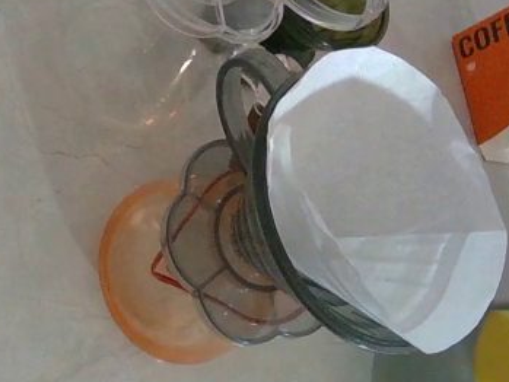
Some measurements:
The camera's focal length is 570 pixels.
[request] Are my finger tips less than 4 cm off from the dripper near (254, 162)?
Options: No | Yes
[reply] No
